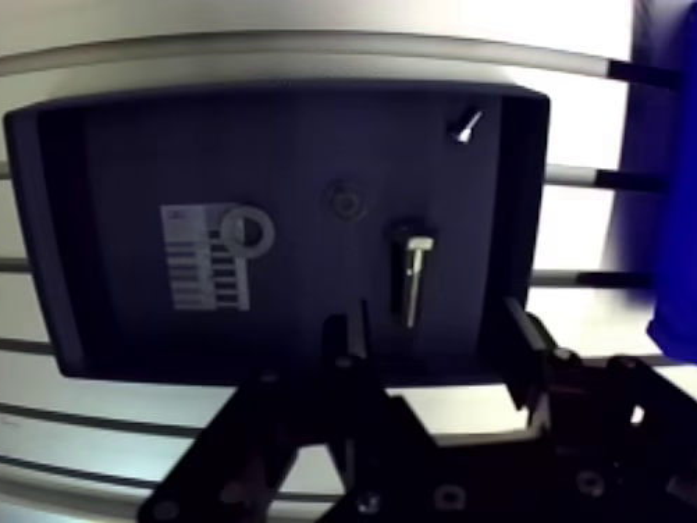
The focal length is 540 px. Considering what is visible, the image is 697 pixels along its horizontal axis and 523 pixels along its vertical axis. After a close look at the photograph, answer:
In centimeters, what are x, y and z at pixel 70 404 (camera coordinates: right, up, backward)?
(-16.0, -8.2, -26.9)

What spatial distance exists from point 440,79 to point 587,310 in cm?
13.5

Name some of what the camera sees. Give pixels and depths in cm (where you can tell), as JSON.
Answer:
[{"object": "pale ring", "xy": [249, 232]}, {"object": "silvery bolt", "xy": [411, 276], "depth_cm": 21.8}, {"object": "black tray", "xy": [98, 181], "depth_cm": 21.1}, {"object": "white label", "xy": [198, 258], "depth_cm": 22.6}]

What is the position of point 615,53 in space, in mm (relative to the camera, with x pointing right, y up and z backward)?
(114, 89, -195)

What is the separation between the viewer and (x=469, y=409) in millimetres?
271

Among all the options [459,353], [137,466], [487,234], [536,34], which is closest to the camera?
[536,34]

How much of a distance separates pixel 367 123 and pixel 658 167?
138mm

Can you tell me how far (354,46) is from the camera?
0.657ft

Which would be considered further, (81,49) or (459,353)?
(459,353)

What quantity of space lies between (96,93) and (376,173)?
0.120 metres

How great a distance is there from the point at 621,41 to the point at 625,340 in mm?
153

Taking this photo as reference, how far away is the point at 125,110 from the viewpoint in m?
0.199

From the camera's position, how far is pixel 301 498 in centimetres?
30.2

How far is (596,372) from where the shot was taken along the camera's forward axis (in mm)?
129

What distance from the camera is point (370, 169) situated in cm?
21.2

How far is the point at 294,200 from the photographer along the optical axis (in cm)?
21.7

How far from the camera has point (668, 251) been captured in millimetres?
220
